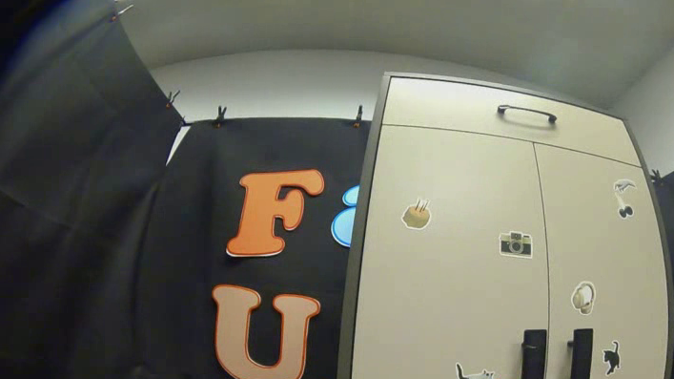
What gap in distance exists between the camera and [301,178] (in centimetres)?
99.5

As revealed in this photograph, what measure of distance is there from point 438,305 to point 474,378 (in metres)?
0.12

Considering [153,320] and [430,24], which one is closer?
[153,320]

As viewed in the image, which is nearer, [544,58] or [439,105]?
[439,105]

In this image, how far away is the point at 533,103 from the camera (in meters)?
0.50

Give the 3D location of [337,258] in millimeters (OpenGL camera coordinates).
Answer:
(0, -215, -829)

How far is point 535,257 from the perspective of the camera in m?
0.34

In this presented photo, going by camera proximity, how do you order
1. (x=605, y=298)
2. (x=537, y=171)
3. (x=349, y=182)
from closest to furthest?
1. (x=605, y=298)
2. (x=537, y=171)
3. (x=349, y=182)

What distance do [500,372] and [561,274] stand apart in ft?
0.57

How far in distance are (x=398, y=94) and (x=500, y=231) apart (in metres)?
0.34

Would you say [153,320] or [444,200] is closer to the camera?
[444,200]

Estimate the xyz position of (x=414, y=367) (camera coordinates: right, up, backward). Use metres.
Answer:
(0.082, -0.235, -0.292)

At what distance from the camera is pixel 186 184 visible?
977 millimetres

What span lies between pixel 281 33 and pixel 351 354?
2.59 metres

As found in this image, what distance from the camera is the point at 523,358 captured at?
24.2 centimetres

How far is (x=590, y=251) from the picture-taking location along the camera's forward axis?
31.7 centimetres

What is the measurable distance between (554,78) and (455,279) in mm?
2474

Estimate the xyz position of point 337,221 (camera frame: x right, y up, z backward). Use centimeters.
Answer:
(-0.1, -10.5, -89.7)

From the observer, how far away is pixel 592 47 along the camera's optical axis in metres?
1.41

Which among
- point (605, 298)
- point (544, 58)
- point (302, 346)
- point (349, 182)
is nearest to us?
point (605, 298)

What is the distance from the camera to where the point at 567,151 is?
0.42 m

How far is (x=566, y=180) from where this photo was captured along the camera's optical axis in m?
0.39

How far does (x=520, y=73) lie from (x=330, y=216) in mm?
2156
